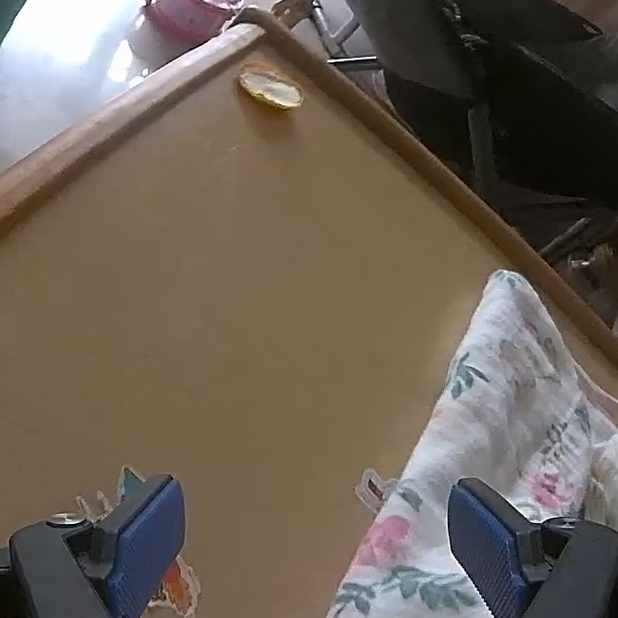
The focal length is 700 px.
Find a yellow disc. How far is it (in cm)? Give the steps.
Pixel: (271, 89)
Opposite edges: (240, 73), (301, 104)
Apparent size = sqrt((301 - 240)^2 + (104 - 73)^2) = 68 px
Real size ≈ 3.3 cm
Distance = focal length * real size / apparent size = 700 * 3.3 / 68 = 34.0 cm
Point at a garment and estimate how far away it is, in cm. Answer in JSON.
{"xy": [518, 417], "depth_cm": 27.7}
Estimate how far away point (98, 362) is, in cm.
19.2
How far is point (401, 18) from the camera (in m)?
0.68
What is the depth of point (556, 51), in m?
1.10
